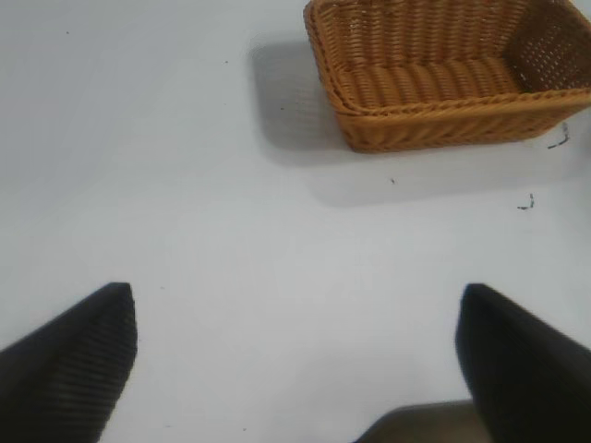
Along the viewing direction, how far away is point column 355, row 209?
40.5 cm
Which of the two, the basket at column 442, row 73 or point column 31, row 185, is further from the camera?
The basket at column 442, row 73
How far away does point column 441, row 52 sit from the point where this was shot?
50.8 cm
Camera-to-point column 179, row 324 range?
34.4 cm
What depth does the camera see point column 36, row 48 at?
51.4 cm
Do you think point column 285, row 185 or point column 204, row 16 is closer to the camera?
Point column 285, row 185
